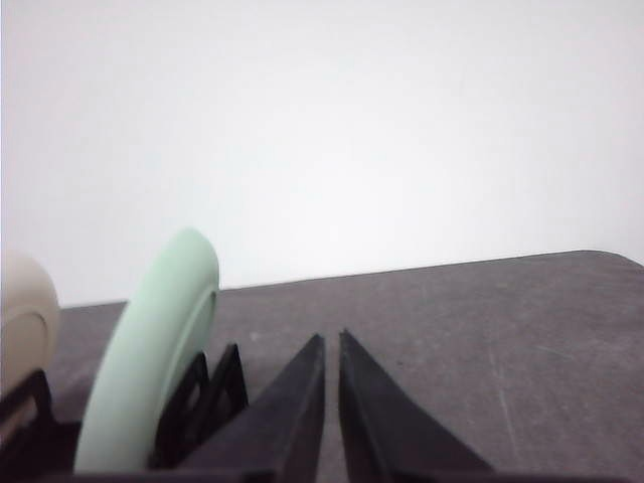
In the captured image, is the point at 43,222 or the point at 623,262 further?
the point at 43,222

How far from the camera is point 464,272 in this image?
71.1 cm

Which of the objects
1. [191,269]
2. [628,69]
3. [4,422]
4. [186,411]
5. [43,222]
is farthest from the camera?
[43,222]

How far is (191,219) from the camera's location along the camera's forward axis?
73.2 centimetres

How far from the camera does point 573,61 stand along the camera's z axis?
655 millimetres

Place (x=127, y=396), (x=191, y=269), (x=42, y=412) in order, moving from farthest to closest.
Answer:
(x=42, y=412) → (x=191, y=269) → (x=127, y=396)

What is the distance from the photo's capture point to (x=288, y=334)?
1.881 feet

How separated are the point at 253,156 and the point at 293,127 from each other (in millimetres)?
77

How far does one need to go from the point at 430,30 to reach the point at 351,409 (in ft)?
2.160

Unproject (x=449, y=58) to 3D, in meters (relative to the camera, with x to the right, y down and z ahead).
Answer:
(0.170, -0.261, 0.657)

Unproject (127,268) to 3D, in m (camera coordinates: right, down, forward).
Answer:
(-0.337, 0.046, 0.757)

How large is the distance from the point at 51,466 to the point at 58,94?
53.1 centimetres

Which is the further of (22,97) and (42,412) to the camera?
(22,97)

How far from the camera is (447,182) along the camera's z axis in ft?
2.335

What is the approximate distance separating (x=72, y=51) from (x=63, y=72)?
1.34 inches

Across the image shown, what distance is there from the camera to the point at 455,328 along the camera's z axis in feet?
1.769

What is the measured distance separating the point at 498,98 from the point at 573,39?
12.4 cm

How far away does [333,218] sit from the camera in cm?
73.1

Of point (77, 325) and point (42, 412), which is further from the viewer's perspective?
point (77, 325)

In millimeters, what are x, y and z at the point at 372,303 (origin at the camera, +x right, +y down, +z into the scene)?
(59, 89, 638)

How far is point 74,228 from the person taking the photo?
0.738 meters

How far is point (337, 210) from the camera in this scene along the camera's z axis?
0.727m

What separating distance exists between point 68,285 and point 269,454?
2.685ft
